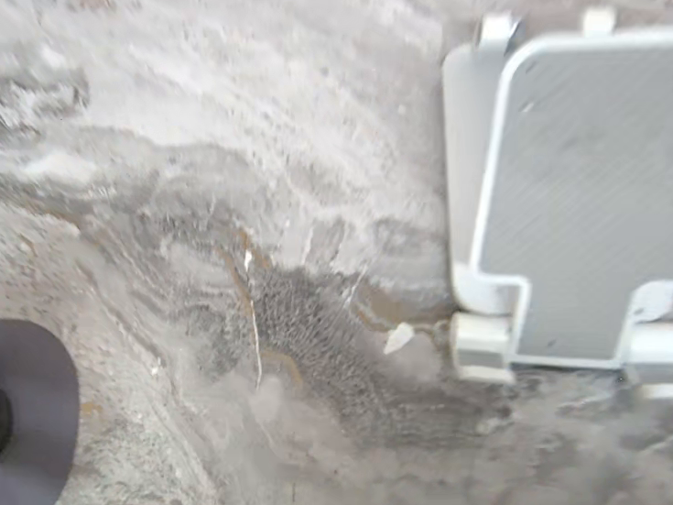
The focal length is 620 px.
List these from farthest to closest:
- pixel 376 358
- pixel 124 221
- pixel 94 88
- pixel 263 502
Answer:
1. pixel 94 88
2. pixel 124 221
3. pixel 376 358
4. pixel 263 502

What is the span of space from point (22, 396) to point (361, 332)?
129 mm

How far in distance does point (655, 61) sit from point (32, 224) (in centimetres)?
22.0

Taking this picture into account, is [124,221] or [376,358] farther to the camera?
[124,221]

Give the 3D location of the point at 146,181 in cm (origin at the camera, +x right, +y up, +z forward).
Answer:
(-8.3, 2.9, 25.6)

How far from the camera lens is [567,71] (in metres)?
0.179

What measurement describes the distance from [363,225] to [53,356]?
0.130 metres

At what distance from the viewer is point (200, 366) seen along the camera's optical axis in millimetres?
221

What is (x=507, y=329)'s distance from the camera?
22.0 centimetres

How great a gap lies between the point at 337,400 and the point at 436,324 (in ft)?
0.142

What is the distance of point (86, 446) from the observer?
0.677 ft

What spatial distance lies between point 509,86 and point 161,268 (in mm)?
136

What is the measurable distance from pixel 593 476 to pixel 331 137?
0.146 metres

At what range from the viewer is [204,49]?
28.8cm

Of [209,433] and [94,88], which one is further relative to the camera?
[94,88]

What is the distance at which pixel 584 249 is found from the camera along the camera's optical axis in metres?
0.203

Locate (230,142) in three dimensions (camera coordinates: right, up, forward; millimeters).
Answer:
(-48, 44, 265)

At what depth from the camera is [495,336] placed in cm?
21.9

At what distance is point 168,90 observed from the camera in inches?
10.93

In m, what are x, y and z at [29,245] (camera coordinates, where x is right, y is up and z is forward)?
(-0.132, 0.003, 0.241)

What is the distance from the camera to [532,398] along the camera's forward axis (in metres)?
0.222

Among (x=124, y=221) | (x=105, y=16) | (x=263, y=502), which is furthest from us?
(x=105, y=16)

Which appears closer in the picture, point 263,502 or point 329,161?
point 263,502
